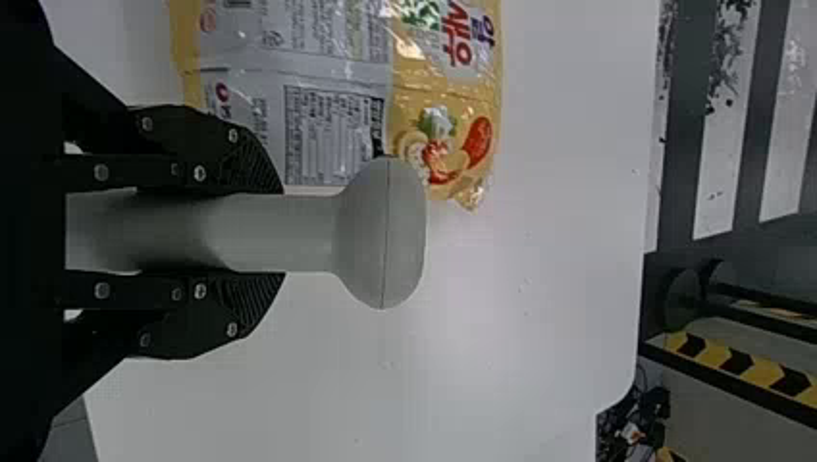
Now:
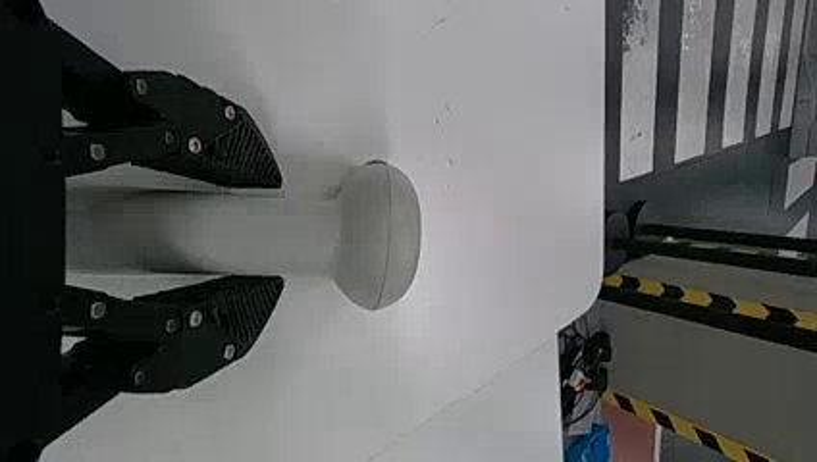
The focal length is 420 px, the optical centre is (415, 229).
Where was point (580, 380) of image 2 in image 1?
[634, 433]
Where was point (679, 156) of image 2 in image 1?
[765, 215]
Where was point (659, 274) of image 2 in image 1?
[729, 339]
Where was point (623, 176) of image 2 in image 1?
[697, 233]
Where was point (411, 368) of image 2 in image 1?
[488, 439]
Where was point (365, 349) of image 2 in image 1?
[463, 426]
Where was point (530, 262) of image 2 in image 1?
[574, 371]
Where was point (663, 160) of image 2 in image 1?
[746, 219]
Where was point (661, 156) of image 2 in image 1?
[744, 215]
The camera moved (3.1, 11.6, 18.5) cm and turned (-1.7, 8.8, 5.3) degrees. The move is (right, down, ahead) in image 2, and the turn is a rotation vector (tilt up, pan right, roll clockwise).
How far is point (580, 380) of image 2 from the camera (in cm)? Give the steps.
Match in image 1: (634, 433)
Lens distortion: small
Corrected for the turn = (634, 433) rotated by (1.7, -8.8, -5.3) degrees = (571, 388)
Disparity in x = 571 − 580 = -9 px, too small to triangulate
Estimated depth ≈ 195.0 cm
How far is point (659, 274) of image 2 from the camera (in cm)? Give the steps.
Match in image 1: (729, 339)
Lens distortion: small
Corrected for the turn = (729, 339) rotated by (1.7, -8.8, -5.3) degrees = (644, 292)
Disparity in y = 292 − 274 = 18 px
Pixels from centre = 292 − 229 = 63 px
Depth = (focal length × move down − pixels from centre × move ahead) / disparity = (420 × 11.6 − 63 × 18.5) / 18 = (4872 − 1165.5) / 18 = 3706.5 / 18 = 205.9 cm
